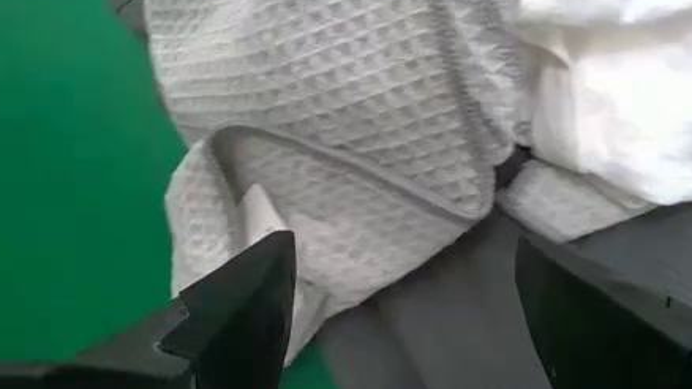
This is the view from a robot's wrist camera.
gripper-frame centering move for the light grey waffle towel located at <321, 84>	left by 24 mm, then up by 21 mm
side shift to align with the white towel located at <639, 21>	right by 76 mm
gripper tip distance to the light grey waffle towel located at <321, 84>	86 mm
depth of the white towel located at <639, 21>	159 mm
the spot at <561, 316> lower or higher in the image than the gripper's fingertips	lower
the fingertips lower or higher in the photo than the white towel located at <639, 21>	lower
